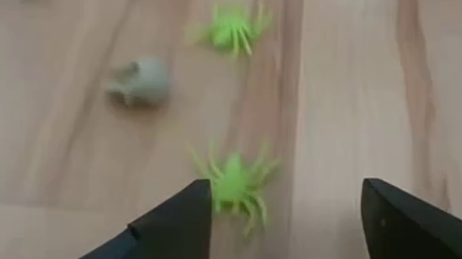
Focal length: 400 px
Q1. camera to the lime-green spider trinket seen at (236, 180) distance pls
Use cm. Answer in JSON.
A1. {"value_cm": 12}

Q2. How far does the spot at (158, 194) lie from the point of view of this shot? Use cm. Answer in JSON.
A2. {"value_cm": 12}

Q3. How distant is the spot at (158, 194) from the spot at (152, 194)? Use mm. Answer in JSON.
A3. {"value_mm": 2}

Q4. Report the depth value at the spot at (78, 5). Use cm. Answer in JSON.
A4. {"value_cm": 17}

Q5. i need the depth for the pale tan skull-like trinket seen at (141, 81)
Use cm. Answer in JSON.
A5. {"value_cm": 13}

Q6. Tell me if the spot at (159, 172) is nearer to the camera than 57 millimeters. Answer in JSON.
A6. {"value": false}

